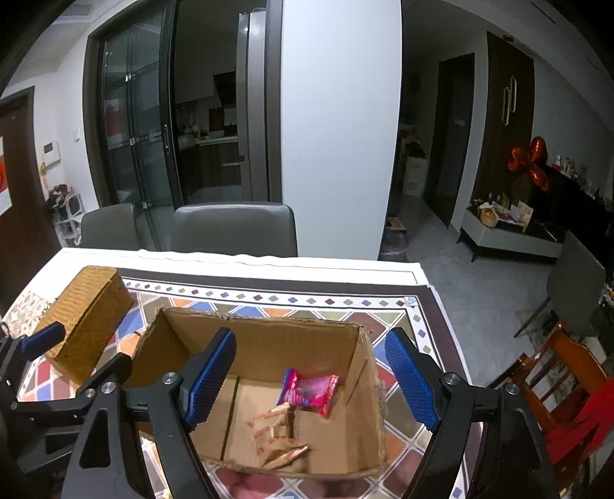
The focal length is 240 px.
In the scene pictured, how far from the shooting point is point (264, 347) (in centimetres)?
25.4

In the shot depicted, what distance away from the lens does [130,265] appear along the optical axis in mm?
543

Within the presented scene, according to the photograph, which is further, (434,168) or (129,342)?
(434,168)

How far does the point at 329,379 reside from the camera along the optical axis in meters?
0.27

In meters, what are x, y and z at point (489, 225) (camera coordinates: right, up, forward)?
(1.539, 0.339, 1.593)

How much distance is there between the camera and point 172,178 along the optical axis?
129.4cm

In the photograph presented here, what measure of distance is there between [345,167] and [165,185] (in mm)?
1221

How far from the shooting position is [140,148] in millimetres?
1182

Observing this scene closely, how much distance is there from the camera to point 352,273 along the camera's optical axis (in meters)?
0.54

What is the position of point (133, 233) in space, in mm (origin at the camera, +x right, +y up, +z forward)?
(-642, 114, 679)

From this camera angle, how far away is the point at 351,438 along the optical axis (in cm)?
23.1

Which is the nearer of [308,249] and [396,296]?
[396,296]

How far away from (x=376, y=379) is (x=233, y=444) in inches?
8.35

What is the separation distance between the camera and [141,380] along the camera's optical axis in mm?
176

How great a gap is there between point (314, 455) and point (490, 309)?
5.822 feet

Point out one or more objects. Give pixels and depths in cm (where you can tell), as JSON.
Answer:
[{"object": "desk", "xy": [345, 284], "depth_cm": 50.7}, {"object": "woven box", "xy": [86, 307]}, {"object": "candy packet", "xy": [311, 391], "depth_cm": 26.6}, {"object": "open cardboard box", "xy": [268, 341], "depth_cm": 24.6}, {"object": "table", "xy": [383, 278], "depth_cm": 52.5}]

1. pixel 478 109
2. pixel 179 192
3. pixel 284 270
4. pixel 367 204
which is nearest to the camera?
pixel 284 270

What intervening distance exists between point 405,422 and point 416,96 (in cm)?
408.3
